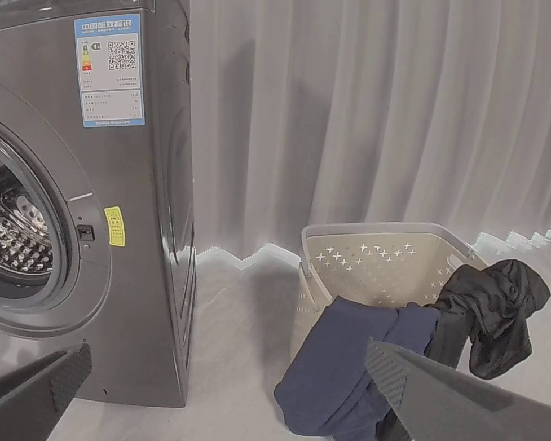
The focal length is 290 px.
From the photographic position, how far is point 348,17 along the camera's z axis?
2.284 ft

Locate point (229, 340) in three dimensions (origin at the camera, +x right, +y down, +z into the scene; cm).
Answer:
(-11.5, 32.4, 76.0)

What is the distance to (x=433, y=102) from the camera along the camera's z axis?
887 mm

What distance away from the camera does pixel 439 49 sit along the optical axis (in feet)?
2.65

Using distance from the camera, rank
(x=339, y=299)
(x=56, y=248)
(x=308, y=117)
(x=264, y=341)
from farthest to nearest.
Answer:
1. (x=308, y=117)
2. (x=264, y=341)
3. (x=339, y=299)
4. (x=56, y=248)

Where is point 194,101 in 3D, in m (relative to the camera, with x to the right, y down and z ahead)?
(-0.224, -0.339, 0.772)

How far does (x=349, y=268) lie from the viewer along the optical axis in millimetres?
702

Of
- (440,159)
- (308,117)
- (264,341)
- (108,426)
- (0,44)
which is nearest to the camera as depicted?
(0,44)

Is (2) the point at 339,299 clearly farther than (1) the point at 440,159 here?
No

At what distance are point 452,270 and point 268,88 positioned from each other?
2.193 feet

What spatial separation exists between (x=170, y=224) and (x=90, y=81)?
0.667ft

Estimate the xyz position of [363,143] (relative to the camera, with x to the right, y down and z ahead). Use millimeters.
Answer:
(289, -244, 934)

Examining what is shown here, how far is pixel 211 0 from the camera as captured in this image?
0.67 metres

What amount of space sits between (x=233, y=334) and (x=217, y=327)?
0.05 metres

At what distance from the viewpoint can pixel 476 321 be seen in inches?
17.77

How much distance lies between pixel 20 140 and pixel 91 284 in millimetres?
216

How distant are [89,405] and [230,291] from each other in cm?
52.3

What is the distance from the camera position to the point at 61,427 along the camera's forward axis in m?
0.45

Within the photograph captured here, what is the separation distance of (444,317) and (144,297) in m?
0.47

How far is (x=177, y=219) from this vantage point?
44.7 cm

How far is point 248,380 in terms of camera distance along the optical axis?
2.179ft

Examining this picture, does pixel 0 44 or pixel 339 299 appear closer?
pixel 0 44

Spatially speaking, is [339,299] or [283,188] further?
[283,188]
